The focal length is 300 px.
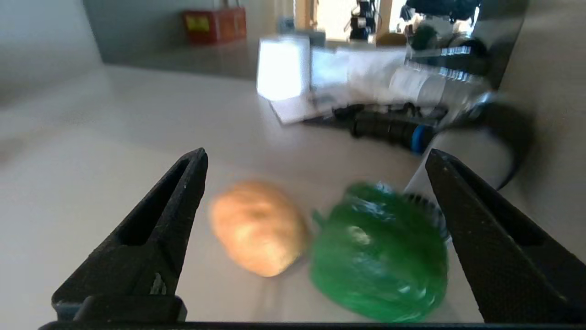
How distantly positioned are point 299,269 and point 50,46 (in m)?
0.790

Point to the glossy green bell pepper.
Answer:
(380, 270)

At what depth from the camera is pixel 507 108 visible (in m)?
0.270

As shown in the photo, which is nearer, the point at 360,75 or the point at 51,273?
the point at 51,273

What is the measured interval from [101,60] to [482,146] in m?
0.862

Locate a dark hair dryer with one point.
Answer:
(389, 128)

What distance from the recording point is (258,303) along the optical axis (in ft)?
0.633

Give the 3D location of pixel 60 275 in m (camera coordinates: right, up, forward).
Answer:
(-0.174, -0.082, 0.218)

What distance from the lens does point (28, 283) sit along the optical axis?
214 mm

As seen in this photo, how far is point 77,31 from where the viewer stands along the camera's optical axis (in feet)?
2.278

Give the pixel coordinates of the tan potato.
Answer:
(258, 227)

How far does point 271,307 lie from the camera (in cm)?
19.0

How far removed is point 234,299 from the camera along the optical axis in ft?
0.640

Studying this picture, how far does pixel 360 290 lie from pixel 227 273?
0.099 metres

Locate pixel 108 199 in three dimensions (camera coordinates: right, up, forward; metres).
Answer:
(-0.182, -0.033, 0.289)

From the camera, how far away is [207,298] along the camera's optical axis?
0.648 ft

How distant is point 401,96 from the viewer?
15.89 inches

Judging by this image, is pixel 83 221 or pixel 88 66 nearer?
pixel 83 221

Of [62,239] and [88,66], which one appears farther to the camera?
[88,66]
